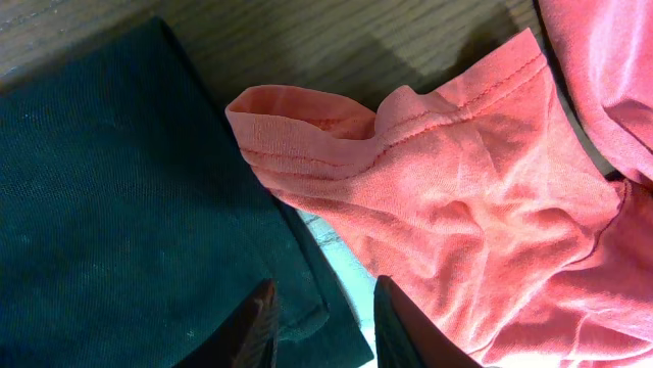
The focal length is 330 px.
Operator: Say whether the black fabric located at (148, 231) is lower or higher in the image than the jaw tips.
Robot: higher
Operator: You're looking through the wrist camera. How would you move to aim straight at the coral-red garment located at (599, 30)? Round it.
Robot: 5 inches right, 3 inches up
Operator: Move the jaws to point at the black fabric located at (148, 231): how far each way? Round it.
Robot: 3 inches left, 0 inches up
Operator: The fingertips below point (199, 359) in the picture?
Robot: no
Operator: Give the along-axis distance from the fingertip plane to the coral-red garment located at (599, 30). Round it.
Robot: 4 inches
